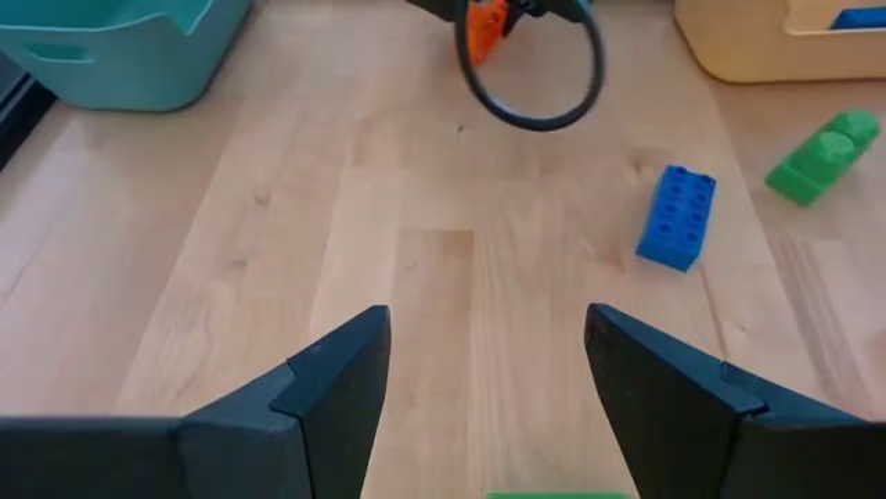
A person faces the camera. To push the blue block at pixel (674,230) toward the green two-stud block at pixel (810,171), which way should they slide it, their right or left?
Left
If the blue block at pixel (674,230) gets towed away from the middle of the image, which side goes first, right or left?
Right
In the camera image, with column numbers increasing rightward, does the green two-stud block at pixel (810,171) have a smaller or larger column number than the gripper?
Larger
